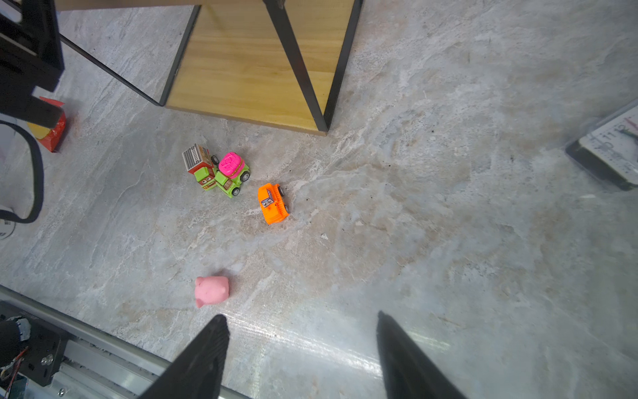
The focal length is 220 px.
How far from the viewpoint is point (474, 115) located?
245 millimetres

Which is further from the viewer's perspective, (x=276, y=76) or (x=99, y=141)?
(x=99, y=141)

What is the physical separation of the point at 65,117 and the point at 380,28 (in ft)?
1.95

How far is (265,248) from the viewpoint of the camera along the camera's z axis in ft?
0.93

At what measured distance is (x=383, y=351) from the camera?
0.286 ft

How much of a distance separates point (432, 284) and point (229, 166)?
25.8 centimetres

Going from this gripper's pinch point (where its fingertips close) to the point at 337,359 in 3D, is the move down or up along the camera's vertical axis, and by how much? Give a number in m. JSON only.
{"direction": "down", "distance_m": 0.109}

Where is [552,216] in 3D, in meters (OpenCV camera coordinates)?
(0.235, 0.015, 0.209)

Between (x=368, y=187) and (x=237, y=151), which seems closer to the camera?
(x=368, y=187)

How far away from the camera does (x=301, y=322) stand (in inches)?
9.98

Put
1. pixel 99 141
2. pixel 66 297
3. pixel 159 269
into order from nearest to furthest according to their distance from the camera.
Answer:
pixel 159 269, pixel 66 297, pixel 99 141

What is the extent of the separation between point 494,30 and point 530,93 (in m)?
0.08

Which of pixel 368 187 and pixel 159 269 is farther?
pixel 159 269

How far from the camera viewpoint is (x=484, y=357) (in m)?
0.20

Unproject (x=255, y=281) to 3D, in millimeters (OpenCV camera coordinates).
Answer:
(-57, 96, 277)

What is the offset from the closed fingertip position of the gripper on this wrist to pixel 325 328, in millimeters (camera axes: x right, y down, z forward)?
(26, 82, 151)

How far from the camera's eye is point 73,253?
14.89 inches

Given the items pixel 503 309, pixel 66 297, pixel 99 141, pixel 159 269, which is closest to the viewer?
pixel 503 309

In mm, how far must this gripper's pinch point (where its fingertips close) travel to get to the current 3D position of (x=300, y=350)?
188

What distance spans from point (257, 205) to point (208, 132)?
14.2 centimetres

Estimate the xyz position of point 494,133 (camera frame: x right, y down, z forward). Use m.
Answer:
(0.204, -0.065, 0.236)

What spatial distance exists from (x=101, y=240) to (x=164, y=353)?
20.7 cm

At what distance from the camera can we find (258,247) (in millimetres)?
285

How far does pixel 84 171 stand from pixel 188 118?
0.760 ft

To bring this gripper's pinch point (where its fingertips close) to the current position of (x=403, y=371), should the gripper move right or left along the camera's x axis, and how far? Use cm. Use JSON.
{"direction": "right", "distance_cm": 3.3}

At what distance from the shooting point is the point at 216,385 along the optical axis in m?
0.08

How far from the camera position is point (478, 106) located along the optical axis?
246mm
